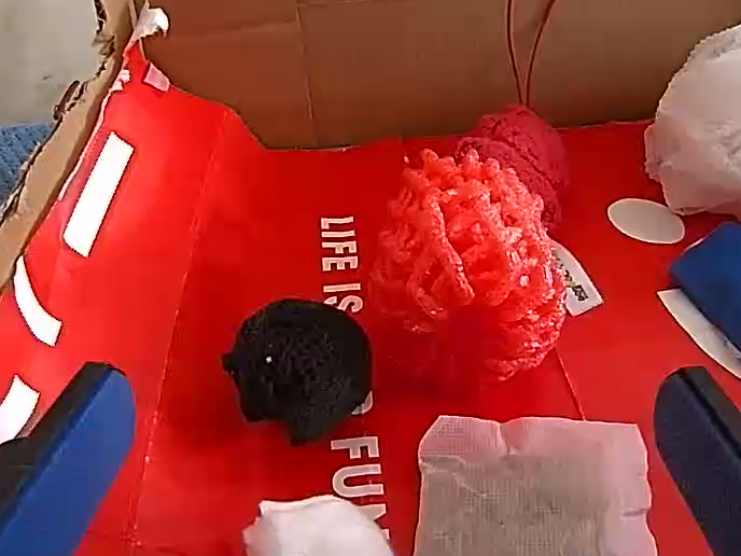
> Going straight to the black crochet ball @ [297, 361] from the red yarn ball @ [464, 282], does the wrist move toward the image's right or left side?
left
> To push the red yarn ball @ [464, 282] away from the black crochet ball @ [297, 361], should I put my hand on the right or left side of the red yarn ball @ [464, 282], as seen from the camera?
left
